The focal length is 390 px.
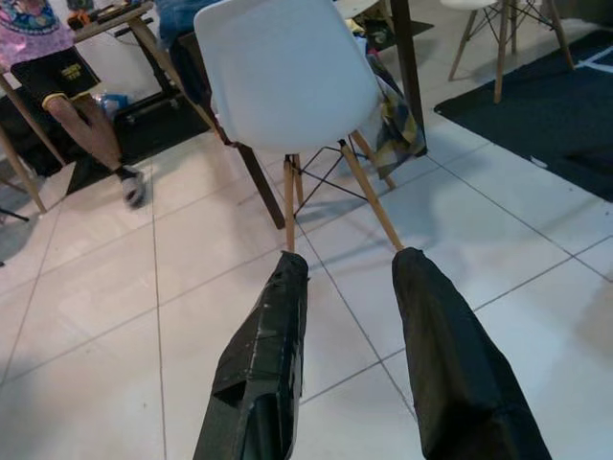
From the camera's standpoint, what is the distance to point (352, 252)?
113.0 centimetres

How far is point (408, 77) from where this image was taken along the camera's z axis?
120.4 cm

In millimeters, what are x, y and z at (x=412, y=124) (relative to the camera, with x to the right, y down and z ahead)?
(231, -242, 893)

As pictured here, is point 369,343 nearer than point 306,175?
Yes

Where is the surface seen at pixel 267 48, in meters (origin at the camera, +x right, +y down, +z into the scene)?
(-0.081, -0.342, 0.736)

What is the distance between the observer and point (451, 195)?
1.19 m

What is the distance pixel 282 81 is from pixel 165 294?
0.76 metres

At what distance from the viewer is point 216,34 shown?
72.0 centimetres

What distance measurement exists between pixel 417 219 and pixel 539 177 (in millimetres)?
378

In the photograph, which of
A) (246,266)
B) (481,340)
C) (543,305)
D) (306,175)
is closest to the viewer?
(481,340)

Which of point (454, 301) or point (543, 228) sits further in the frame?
point (543, 228)

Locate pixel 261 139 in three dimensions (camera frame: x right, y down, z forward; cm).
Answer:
(-11.1, -20.3, 87.6)

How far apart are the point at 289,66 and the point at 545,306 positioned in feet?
2.46

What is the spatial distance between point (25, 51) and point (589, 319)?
2.00 metres

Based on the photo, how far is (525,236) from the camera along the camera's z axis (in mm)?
1010

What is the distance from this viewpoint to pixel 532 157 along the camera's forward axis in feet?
3.97

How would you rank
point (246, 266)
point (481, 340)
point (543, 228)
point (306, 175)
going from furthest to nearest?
point (306, 175) > point (246, 266) > point (543, 228) > point (481, 340)

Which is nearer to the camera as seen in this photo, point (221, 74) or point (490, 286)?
point (221, 74)

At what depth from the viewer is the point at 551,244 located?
971mm

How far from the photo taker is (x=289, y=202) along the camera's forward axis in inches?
40.60

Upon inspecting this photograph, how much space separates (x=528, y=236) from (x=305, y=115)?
65.2cm

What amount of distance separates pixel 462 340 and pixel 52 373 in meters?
1.33

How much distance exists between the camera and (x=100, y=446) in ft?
2.94
